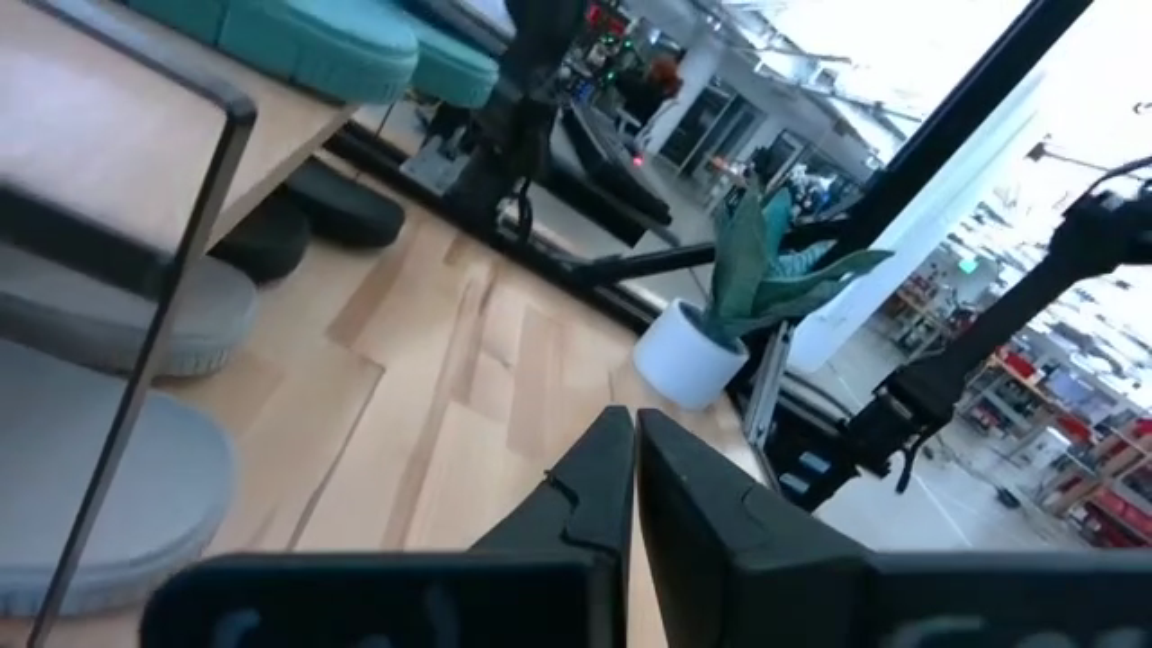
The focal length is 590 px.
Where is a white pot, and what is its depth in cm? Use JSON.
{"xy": [693, 351], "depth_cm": 55.2}
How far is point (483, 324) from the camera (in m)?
0.475
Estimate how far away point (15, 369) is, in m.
0.204
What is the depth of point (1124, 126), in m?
3.284
